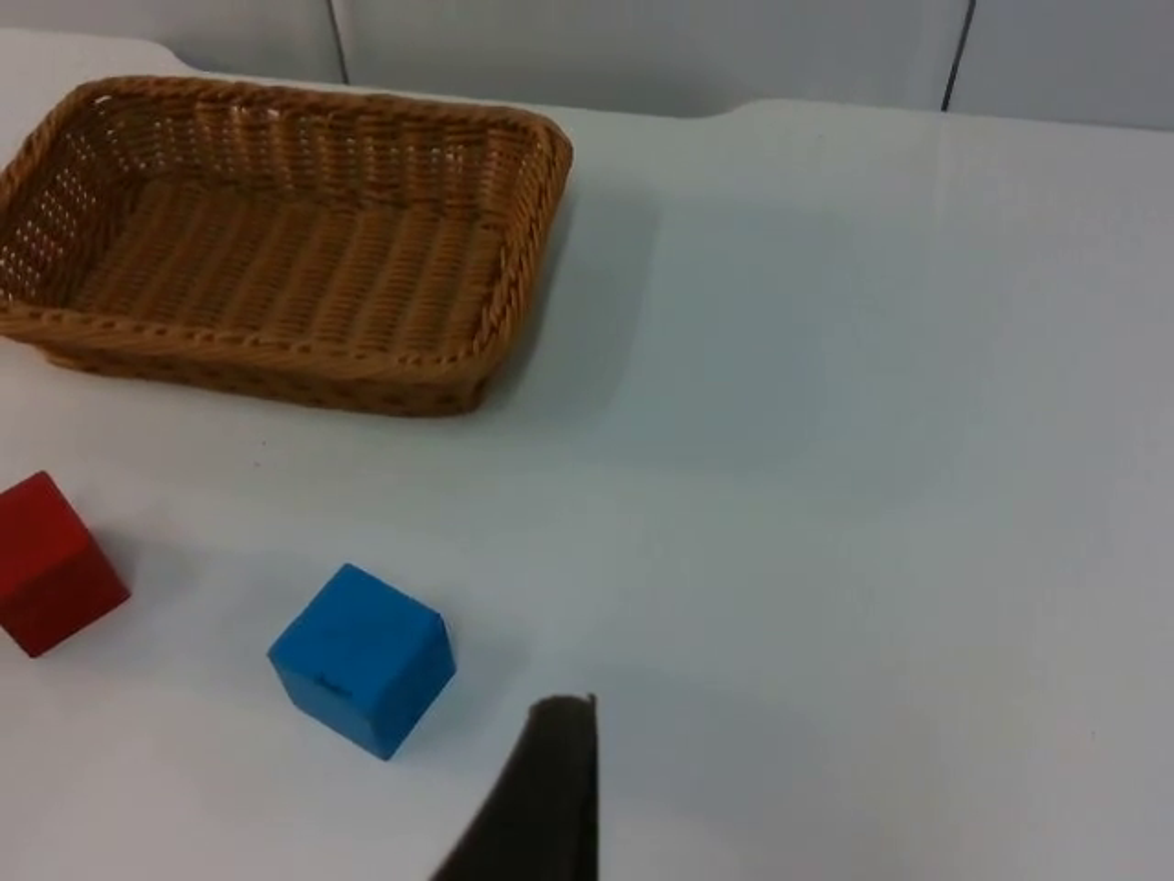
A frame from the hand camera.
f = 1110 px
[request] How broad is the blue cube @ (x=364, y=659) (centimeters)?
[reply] 6.5 centimeters.
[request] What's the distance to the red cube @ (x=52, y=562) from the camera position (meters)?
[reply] 0.463 meters.
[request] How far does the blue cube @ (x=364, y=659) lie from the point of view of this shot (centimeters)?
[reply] 43.2 centimeters.
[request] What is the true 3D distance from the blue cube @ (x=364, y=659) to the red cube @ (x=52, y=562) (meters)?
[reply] 0.141 meters.
